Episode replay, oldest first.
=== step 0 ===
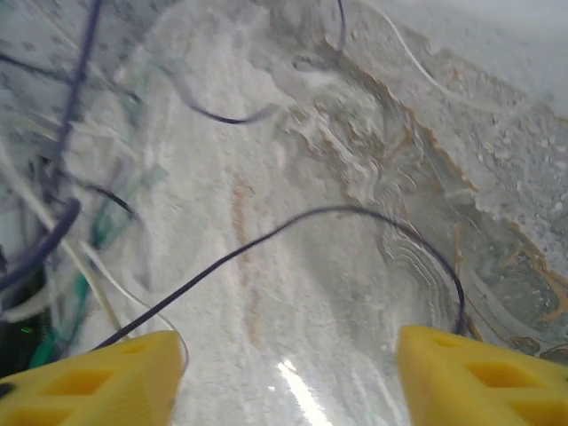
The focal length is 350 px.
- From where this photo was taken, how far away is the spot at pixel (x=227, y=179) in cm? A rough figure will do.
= 26
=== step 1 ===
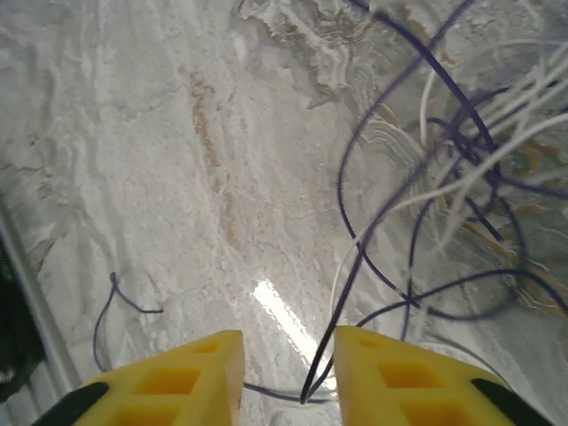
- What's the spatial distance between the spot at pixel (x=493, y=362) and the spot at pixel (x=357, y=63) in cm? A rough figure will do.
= 15
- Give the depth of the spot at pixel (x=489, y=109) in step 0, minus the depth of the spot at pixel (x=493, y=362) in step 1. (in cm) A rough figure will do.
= 4
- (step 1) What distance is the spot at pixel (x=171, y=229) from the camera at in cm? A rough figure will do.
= 23
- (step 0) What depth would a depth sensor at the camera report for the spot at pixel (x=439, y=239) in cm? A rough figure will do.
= 17
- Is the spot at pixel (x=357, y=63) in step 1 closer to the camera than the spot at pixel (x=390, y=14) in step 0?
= yes
